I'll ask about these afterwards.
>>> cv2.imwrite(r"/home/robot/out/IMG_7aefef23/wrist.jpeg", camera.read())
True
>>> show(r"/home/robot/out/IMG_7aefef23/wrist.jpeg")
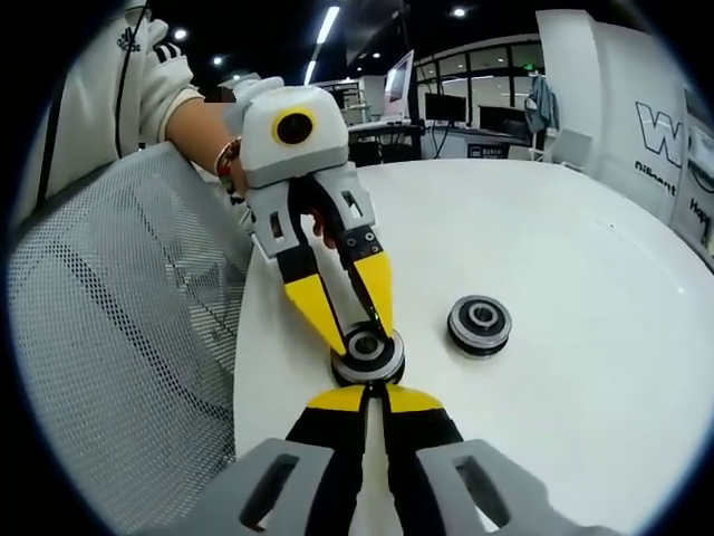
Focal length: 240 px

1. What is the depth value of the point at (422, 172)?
approx. 49.1 cm
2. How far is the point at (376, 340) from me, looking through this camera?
approx. 12.9 cm
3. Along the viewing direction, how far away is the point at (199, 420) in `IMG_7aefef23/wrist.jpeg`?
approx. 10.6 cm
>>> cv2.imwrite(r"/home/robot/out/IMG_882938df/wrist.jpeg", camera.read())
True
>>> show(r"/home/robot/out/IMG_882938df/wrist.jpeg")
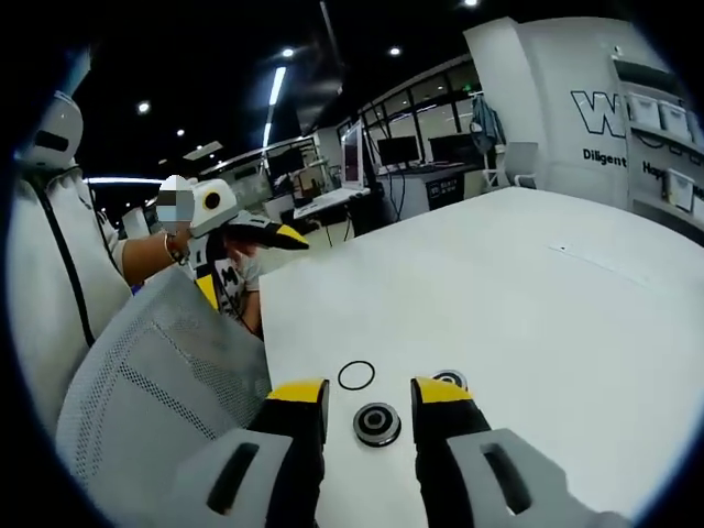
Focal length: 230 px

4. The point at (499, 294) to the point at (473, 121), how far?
approx. 234.4 cm
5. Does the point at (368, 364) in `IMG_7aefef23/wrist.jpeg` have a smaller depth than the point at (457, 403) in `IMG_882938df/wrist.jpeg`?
no
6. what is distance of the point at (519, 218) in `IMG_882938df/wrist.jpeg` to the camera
approx. 55.3 cm
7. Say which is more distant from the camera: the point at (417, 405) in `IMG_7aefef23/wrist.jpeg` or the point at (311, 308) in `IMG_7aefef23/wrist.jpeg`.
the point at (311, 308) in `IMG_7aefef23/wrist.jpeg`
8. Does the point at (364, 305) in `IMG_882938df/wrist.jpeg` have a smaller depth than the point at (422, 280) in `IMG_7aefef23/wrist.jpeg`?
no
